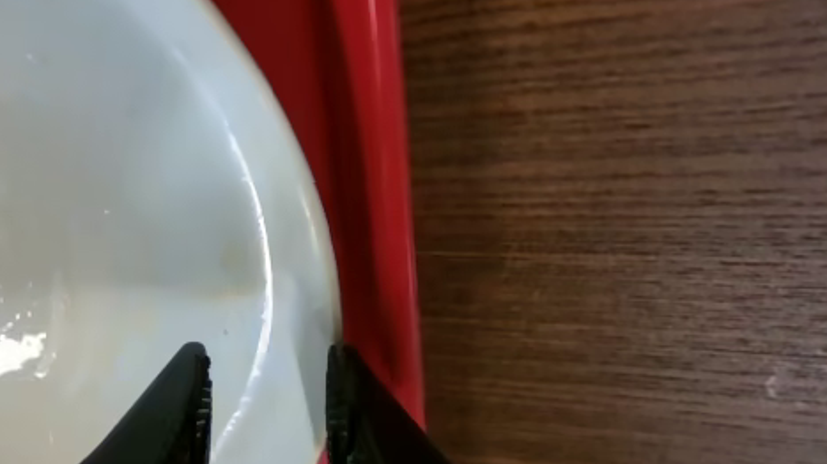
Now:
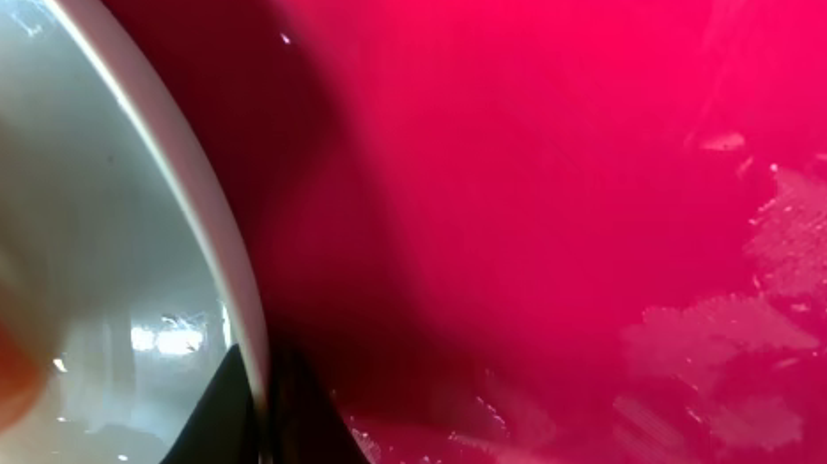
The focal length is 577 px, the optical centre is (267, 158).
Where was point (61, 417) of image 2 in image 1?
out of view
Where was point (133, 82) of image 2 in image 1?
out of view
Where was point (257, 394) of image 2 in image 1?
on the gripper
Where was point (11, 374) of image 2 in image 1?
out of view
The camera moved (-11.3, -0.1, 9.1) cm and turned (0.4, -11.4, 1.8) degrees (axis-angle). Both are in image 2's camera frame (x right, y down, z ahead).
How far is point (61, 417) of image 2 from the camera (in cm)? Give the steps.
Match in image 1: out of view, so can't triangulate
Depth by eye ≈ 12.1 cm
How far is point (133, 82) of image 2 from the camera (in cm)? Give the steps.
Match in image 1: out of view, so can't triangulate
Depth by eye ≈ 8.8 cm
